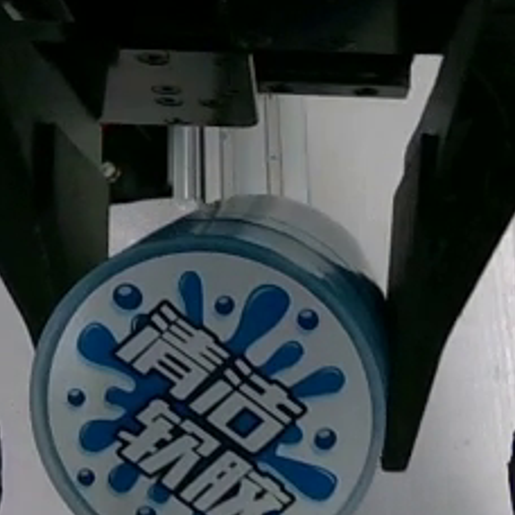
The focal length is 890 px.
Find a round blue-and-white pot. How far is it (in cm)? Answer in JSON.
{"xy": [208, 380], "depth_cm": 15.7}
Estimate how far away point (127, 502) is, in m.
0.163
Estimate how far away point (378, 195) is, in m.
0.501
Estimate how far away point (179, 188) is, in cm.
52.4
